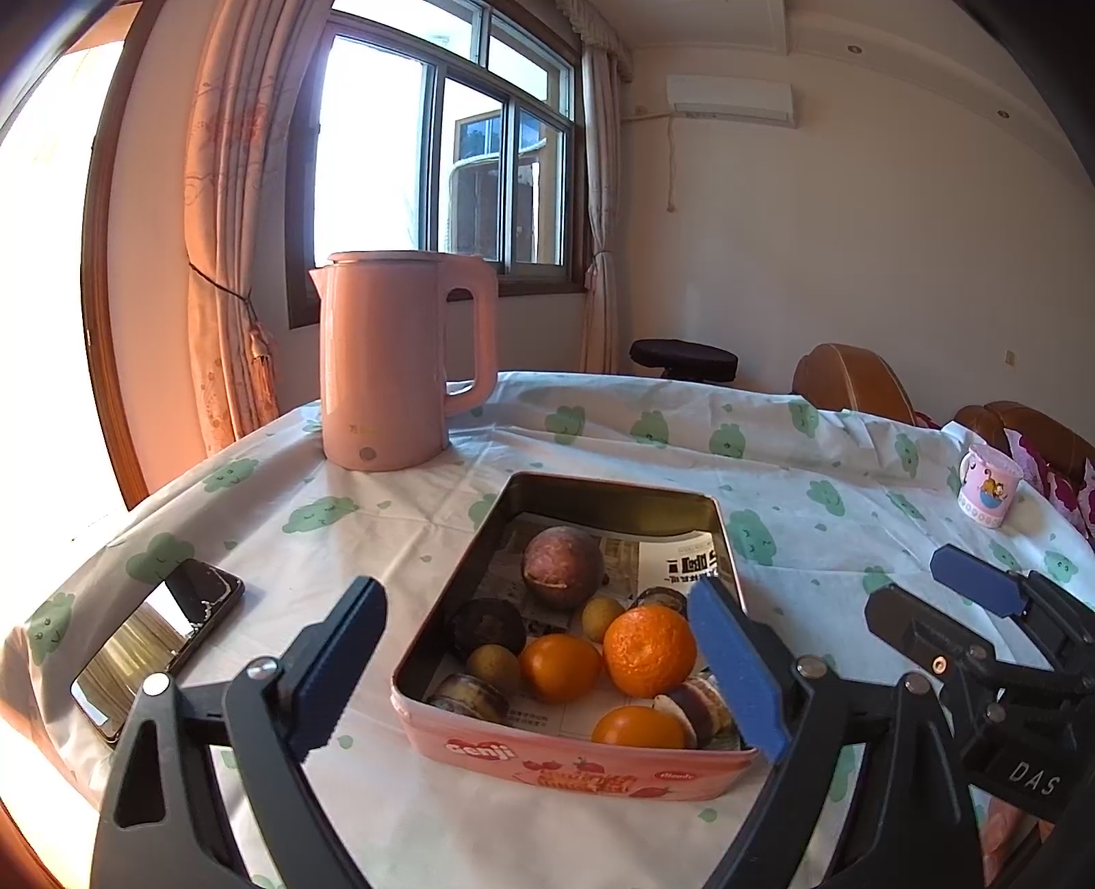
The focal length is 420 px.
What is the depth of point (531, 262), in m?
1.97
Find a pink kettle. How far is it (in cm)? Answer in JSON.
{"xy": [385, 396], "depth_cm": 37.7}
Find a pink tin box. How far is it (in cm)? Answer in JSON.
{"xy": [556, 754], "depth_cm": 12.4}
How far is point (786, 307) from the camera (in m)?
2.05
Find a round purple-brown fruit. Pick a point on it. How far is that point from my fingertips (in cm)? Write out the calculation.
Where the fingertips would meet: pixel (535, 576), depth ≈ 13.1 cm
Round purple-brown fruit: pixel (564, 563), depth ≈ 22.2 cm
Forward = object depth - fingertip depth = 22.2 - 13.1 = 9.1 cm
Right of the fingertips ≈ 1.6 cm
Down from the fingertips ≈ 1.7 cm
Total distance = √(forward² + right² + down²) = √(9.1² + 1.6² + 1.7²) = 9.4 cm
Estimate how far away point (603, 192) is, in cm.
195.5
